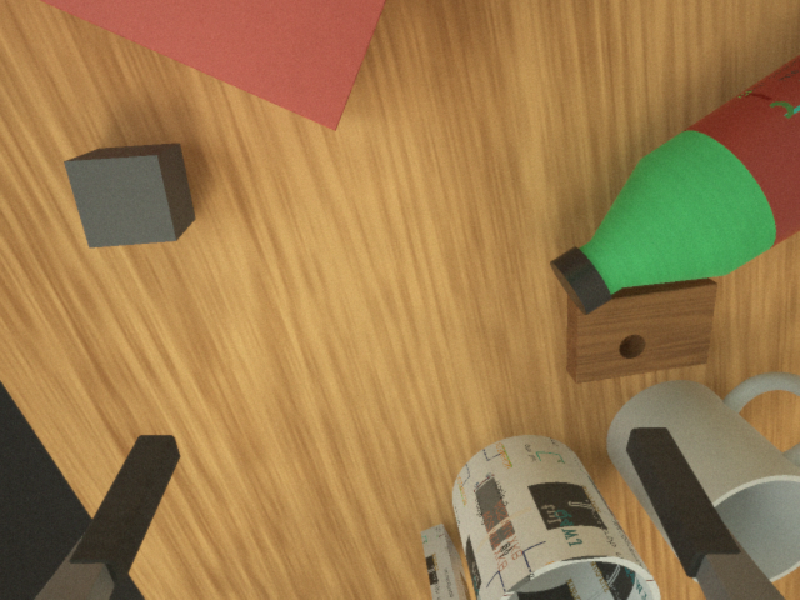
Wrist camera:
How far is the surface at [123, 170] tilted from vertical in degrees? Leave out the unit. 90
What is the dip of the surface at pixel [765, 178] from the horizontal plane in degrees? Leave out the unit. 23
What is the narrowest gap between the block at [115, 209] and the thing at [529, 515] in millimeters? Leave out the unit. 206
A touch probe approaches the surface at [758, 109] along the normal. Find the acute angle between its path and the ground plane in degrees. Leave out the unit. 20
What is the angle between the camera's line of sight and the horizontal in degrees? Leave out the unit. 66
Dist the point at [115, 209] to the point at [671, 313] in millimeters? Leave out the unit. 270
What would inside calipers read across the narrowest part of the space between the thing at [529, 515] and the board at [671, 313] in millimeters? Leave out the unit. 46
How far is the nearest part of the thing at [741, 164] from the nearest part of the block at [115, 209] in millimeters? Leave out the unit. 165
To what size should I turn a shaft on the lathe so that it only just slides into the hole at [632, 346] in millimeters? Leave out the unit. 15
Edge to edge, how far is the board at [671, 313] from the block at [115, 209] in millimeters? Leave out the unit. 193
